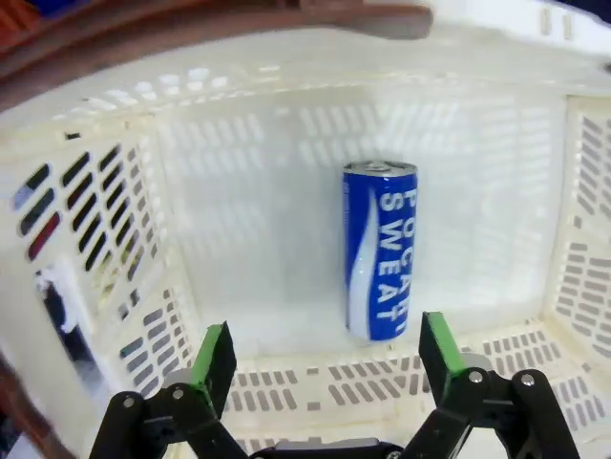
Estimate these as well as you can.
What depth would a depth sensor at the camera report for the blue-and-white drink can @ (x=381, y=251) in cm? Reply in plain English.
Close to 23.7 centimeters.

What depth would a depth sensor at the camera report for the Shopping basket @ (x=240, y=172) in cm? Reply in plain English.
Close to 26.0 centimeters.

What depth would a depth sensor at the camera report for the spot at (x=135, y=222) in cm? Reply in plain English.
Close to 21.6 centimeters.

What depth would a depth sensor at the camera report for the spot at (x=115, y=174) in cm? Reply in plain English.
Close to 19.2 centimeters.

What depth would a depth sensor at the camera report for the spot at (x=488, y=178) in cm? Reply in plain English.
Close to 26.3 centimeters.

What depth would a depth sensor at the camera report for the spot at (x=480, y=217) in cm? Reply in plain English.
Close to 27.5 centimeters.

Report the depth value at the spot at (x=293, y=295). I need it in cm. Reply in plain English.
29.8 centimeters.

